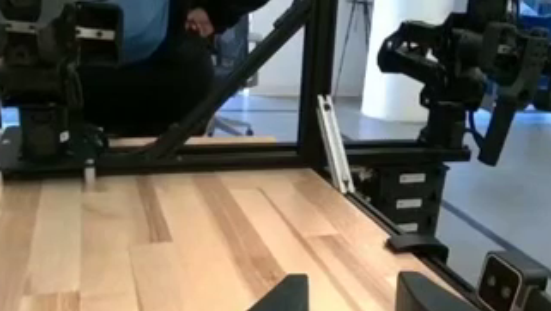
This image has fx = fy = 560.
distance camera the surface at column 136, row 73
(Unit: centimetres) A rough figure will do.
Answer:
104
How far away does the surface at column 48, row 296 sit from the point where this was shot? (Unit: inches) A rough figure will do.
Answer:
18
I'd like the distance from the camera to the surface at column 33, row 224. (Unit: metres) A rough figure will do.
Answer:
0.59
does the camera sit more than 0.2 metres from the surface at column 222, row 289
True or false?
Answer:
true
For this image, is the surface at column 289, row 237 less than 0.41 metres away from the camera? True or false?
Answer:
false
